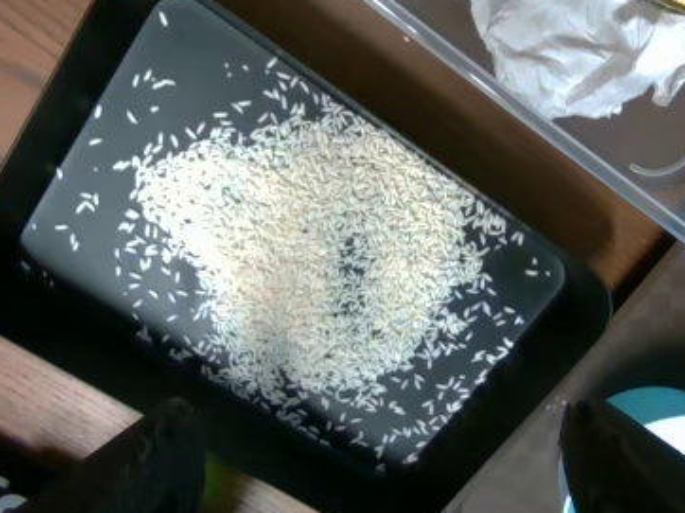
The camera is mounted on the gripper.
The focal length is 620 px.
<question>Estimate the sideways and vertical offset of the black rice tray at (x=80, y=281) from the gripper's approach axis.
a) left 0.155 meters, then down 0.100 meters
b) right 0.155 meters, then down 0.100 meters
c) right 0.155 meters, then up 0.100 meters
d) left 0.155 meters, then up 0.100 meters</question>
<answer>a</answer>
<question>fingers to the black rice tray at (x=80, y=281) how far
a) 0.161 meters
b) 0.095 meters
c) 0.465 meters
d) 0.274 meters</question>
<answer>d</answer>
